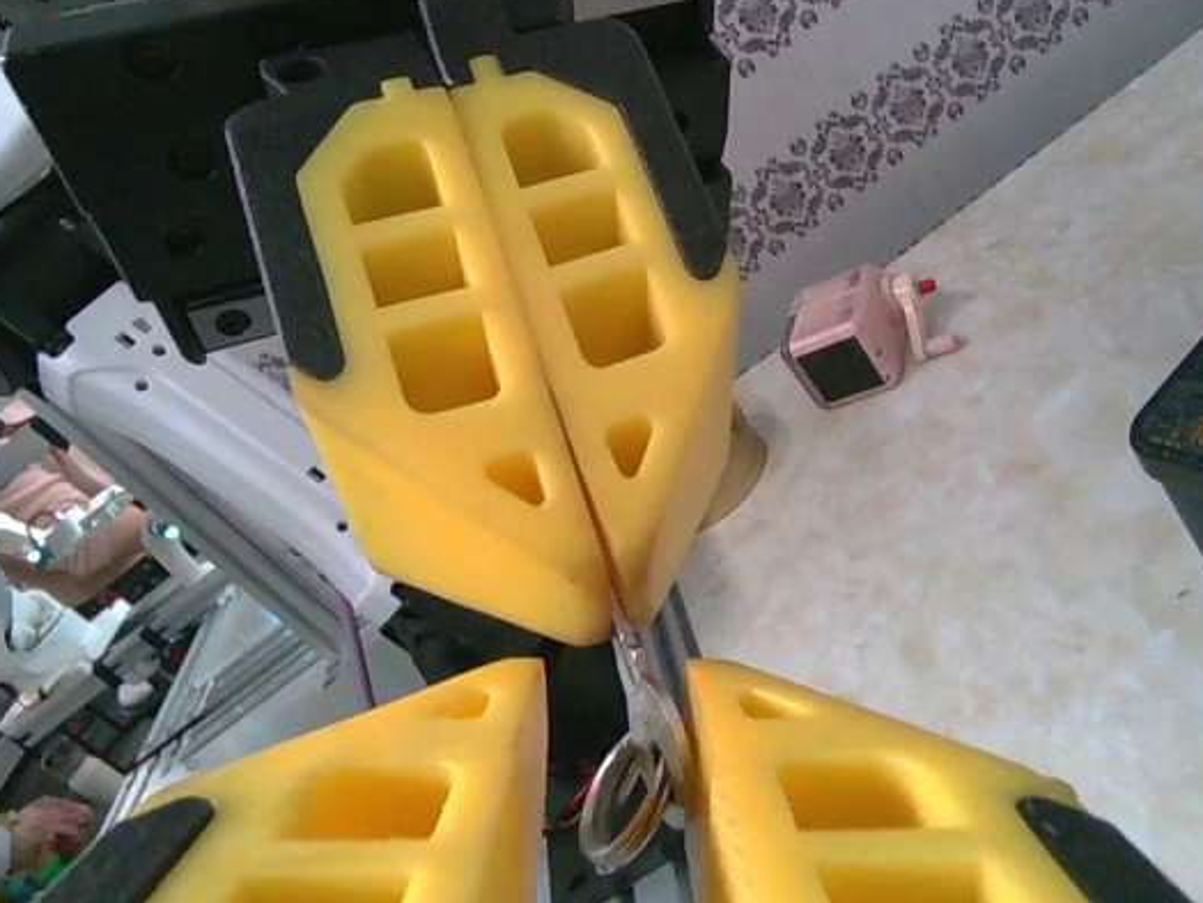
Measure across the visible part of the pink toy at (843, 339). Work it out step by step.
Actual size ≈ 9.2 cm
Edges: (787, 363), (920, 307)
Size in pixels = sqrt((920 - 787)^2 + (363 - 307)^2) = 144 px
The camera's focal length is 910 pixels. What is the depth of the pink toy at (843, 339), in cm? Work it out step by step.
Depth = focal length * actual size / size in pixels = 910 * 9.2 / 144 = 58.1 cm
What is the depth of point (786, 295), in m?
0.763
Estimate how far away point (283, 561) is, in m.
0.707
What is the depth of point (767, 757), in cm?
7.0
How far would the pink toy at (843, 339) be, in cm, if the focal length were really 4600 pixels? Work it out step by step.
Depth = focal length * actual size / size in pixels = 4600 * 9.2 / 144 = 293.9 cm
